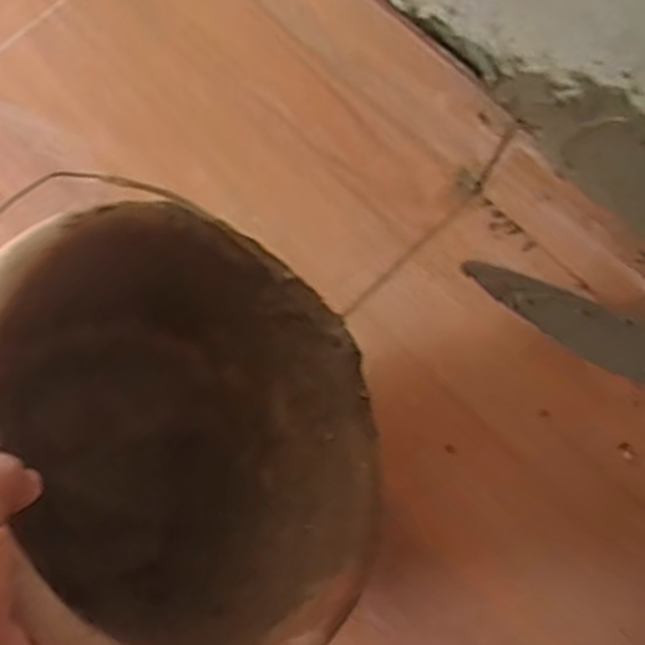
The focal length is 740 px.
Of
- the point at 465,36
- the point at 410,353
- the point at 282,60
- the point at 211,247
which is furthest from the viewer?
the point at 282,60

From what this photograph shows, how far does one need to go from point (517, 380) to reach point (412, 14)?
11.44 inches

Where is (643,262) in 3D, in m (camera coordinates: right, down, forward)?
(0.228, -0.042, 0.558)

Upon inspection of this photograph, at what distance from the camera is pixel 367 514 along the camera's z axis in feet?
1.381

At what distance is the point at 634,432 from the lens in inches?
23.35

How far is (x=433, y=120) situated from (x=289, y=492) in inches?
13.09

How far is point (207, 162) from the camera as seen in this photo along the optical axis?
634 millimetres

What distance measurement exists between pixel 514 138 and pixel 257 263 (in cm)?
24.7

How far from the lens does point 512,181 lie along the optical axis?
1.972 feet

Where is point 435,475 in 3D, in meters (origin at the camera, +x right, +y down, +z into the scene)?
(0.086, 0.117, 0.570)

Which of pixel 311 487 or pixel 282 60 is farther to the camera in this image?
pixel 282 60

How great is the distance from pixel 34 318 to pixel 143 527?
14.5 centimetres

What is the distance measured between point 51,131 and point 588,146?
0.432 m

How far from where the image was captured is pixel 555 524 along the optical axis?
0.577 metres

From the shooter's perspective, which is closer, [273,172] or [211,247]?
[211,247]

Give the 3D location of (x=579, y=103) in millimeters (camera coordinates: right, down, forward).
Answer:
(163, -139, 502)

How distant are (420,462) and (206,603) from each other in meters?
0.220

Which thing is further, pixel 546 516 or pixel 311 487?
pixel 546 516

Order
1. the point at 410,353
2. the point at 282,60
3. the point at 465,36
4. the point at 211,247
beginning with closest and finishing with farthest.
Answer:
the point at 211,247, the point at 465,36, the point at 410,353, the point at 282,60

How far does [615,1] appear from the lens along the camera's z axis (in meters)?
0.429

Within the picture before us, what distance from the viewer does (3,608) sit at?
25.4 cm

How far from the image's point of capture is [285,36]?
67.0cm

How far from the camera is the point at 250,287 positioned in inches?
17.48
